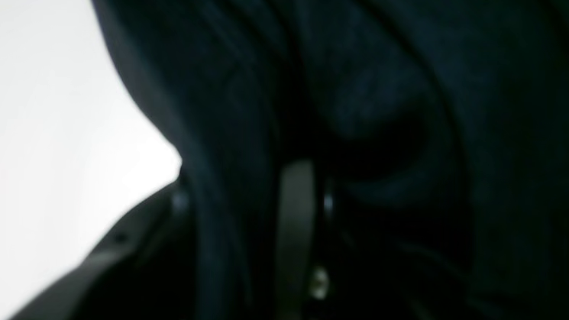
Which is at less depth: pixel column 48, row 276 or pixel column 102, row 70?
pixel column 102, row 70
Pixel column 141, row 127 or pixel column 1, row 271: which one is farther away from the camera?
pixel column 1, row 271
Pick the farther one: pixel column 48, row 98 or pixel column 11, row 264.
pixel column 11, row 264
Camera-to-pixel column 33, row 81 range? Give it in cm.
16.5
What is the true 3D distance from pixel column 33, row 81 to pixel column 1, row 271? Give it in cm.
10.7
